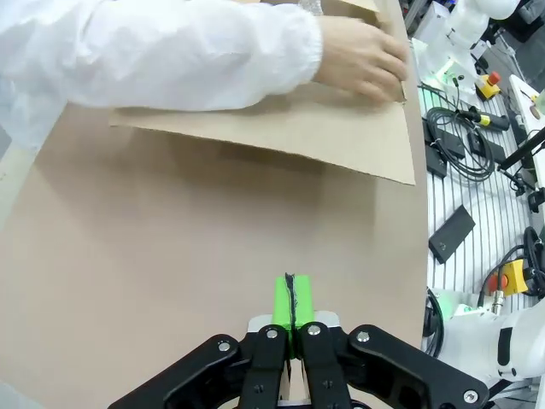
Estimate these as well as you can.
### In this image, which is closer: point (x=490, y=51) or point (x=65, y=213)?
point (x=65, y=213)

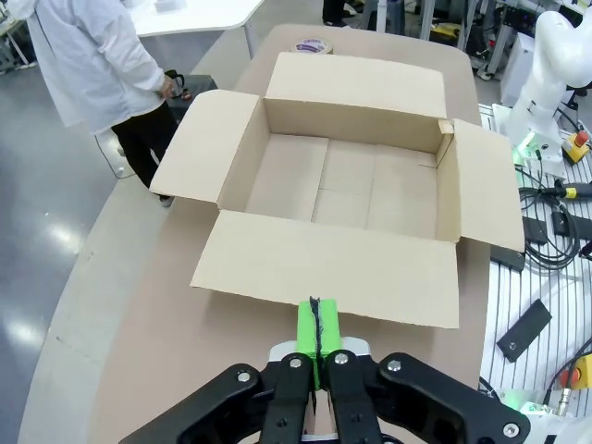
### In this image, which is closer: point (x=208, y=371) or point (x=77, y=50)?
point (x=208, y=371)

